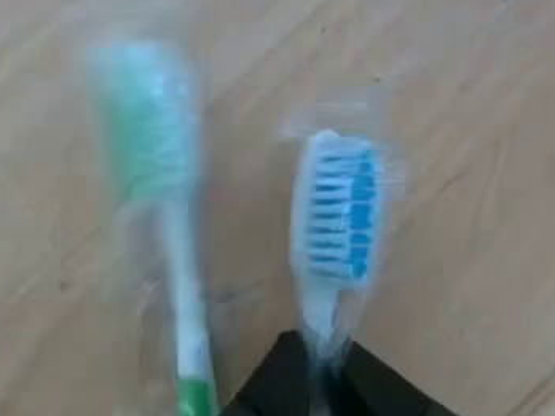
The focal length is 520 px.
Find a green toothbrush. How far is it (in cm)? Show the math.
Pixel: (139, 72)
Edge pixels: (131, 42), (214, 382)
Apparent span = √((214 − 131)² + (382 − 42)²) = 350 px
Physical span ≈ 6.3 cm
Distance from the camera = focal length × physical span / apparent span = 520 × 6.3 / 350 = 9.4 cm
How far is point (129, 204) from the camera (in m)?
0.093
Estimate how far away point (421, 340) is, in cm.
10.0
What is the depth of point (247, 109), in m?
0.095
